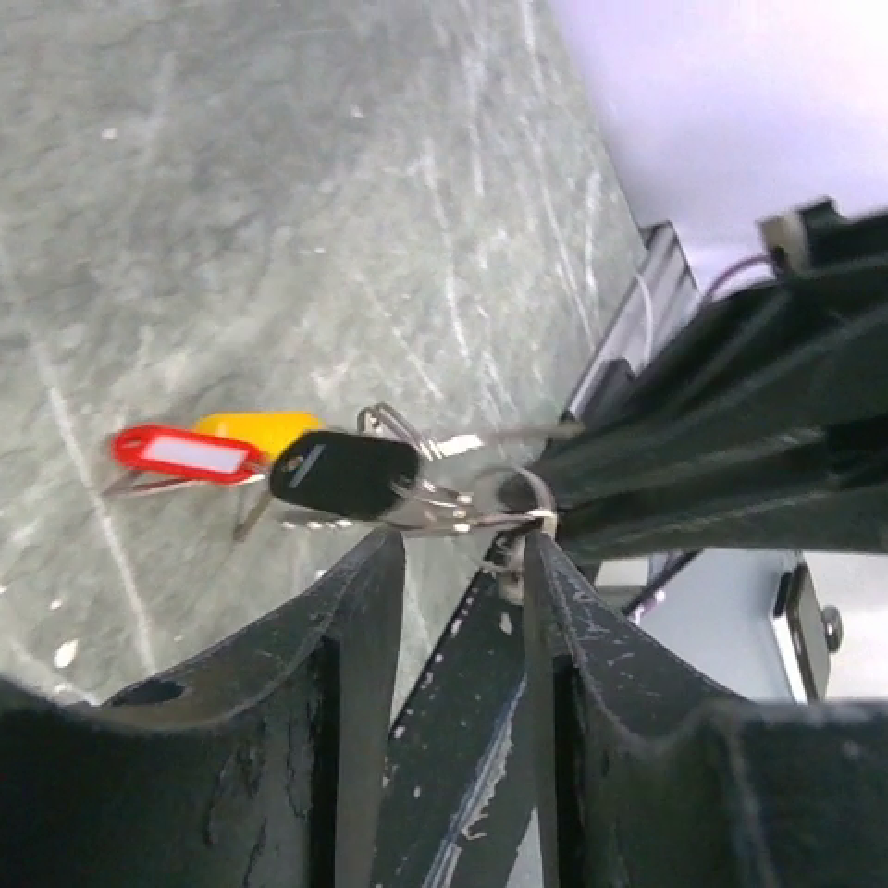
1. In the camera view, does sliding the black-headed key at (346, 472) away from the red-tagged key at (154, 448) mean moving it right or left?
right
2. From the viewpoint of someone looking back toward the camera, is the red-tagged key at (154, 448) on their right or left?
right
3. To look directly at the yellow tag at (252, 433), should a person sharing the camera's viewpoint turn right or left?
left
